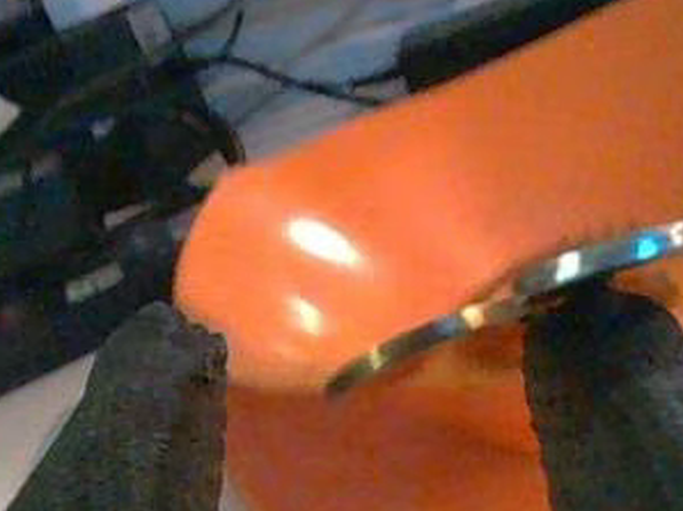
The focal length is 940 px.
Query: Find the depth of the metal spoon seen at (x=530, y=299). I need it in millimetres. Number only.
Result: 88
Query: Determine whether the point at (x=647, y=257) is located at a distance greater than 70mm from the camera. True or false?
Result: true
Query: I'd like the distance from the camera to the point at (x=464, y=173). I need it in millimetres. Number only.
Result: 275
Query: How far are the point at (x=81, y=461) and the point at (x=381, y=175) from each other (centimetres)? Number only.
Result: 21.0
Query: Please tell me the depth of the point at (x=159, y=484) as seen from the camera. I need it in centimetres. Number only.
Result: 7.0
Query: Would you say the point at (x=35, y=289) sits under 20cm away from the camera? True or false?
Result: false
